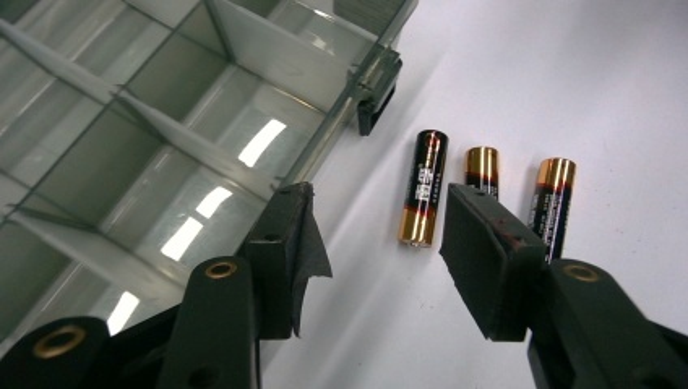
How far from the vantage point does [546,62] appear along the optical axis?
18.2 centimetres

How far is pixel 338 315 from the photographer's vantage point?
143 mm

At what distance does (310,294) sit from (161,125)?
0.282 ft

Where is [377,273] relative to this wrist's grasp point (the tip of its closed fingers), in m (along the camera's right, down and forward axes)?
(0.004, 0.026, 0.035)

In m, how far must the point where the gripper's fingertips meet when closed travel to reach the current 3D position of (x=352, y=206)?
0.043

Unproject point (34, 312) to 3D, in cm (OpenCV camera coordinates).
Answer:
(-12.0, 4.5, 13.5)

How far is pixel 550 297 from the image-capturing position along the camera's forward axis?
6.4 cm

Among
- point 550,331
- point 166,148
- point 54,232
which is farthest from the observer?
point 166,148

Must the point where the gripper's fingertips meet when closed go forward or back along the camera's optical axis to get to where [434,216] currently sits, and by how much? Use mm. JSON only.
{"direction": "forward", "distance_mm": 33}

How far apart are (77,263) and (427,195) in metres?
0.145

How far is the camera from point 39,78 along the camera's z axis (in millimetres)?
162

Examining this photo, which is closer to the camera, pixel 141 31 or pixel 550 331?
pixel 550 331

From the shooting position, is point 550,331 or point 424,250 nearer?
point 550,331

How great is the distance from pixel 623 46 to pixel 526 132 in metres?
0.081

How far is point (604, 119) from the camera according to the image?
0.175 metres

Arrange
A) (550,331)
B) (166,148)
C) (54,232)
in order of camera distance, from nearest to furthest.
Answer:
(550,331) < (54,232) < (166,148)

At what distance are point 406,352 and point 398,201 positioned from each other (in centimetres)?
6.2

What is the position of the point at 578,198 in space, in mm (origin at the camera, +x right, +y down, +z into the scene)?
(109, 2, 162)

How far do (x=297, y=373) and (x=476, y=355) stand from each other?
0.072 metres

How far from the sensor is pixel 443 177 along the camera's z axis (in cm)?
16.1

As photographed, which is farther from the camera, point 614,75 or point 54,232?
point 614,75

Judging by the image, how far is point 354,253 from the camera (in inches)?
5.91

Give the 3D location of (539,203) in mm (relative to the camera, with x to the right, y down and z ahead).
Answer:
(84, 4, 151)

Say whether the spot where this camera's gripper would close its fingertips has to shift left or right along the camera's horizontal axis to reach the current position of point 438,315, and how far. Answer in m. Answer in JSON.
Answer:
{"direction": "right", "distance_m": 0.029}

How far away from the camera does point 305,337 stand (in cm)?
14.0

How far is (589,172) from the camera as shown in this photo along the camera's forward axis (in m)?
0.166
